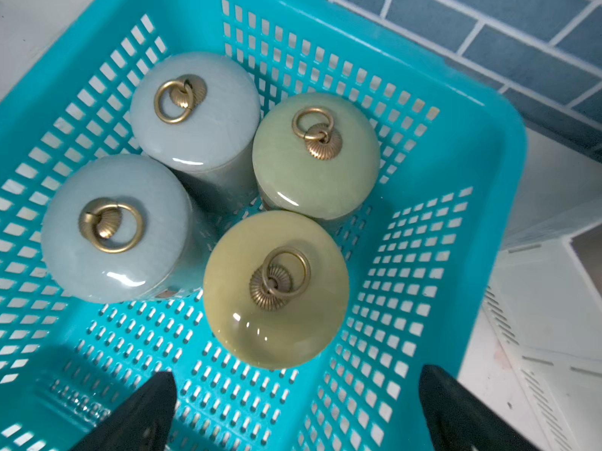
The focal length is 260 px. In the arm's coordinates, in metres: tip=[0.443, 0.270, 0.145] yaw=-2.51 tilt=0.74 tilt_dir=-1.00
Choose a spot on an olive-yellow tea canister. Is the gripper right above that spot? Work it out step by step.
Olive-yellow tea canister: at (274, 324)
Where the gripper would land: (286, 357)
Error right in the image ≈ -0.006 m
Error up in the image ≈ 0.016 m
Image right, in the arm's axes = (cos(yaw), sin(yaw)) = (cos(-2.51), sin(-2.51)) = (-0.807, -0.590)
Image up, in the arm's axes = (-sin(yaw), cos(yaw)) = (0.590, -0.807)
Move = error right × image right + error up × image up = -0.006 × (-0.807, -0.590) + 0.016 × (0.590, -0.807) = (0.014, -0.009) m
Target = tip + move = (0.443, 0.270) + (0.014, -0.009) = (0.457, 0.261) m
Distance to move = √(0.014² + (-0.009)²) = 0.017 m
Lined up (within 0.02 m)? 0.017 < 0.02, so yes
